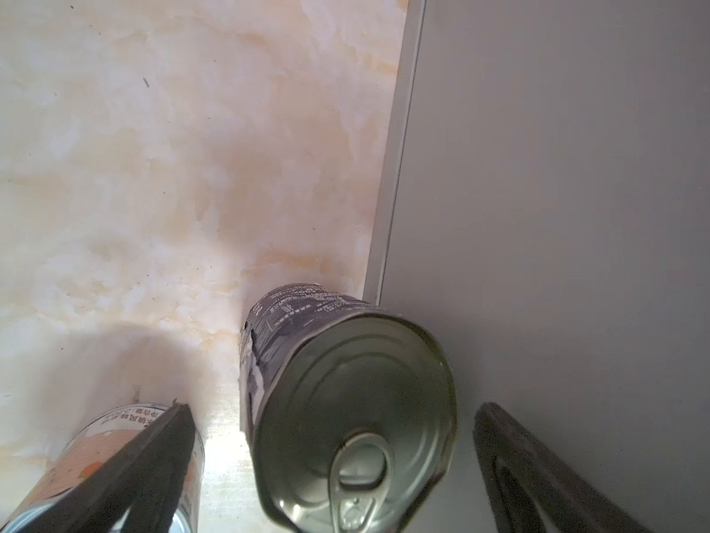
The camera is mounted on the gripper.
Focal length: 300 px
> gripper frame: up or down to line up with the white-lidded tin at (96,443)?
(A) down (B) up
A
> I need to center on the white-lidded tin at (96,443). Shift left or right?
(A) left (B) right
A
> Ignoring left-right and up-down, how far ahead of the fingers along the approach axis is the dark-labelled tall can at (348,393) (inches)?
0.3 in.
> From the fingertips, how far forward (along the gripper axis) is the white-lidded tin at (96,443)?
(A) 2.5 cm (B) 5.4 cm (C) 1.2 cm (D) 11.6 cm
A
